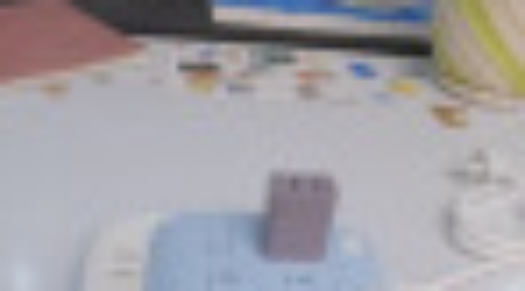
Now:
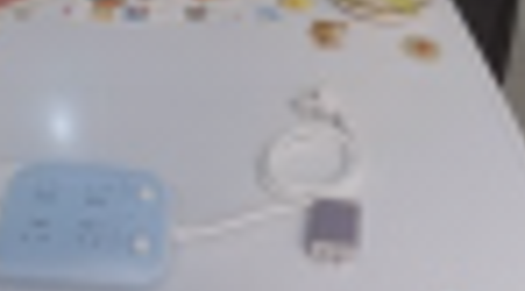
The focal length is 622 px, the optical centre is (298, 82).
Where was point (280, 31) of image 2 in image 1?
[401, 112]
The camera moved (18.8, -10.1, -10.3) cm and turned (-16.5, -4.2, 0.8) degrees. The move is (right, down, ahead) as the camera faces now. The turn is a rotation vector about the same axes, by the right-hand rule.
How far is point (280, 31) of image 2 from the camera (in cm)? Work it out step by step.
Match in image 1: (401, 112)
Lens distortion: small
Corrected for the turn = (401, 112) rotated by (16.5, 4.2, -0.8) degrees = (452, -73)
Parallax in x = 452 - 280 = 172 px
Pixels from centre = 452 - 298 = 154 px
Depth = (focal length · move right - pixels from centre · move ahead) / parallax = (622 · 18.8 - 154 · (-10.3)) / 172 = (11693.6 - (-1586.2)) / 172 = 13279.8 / 172 = 77.2 cm
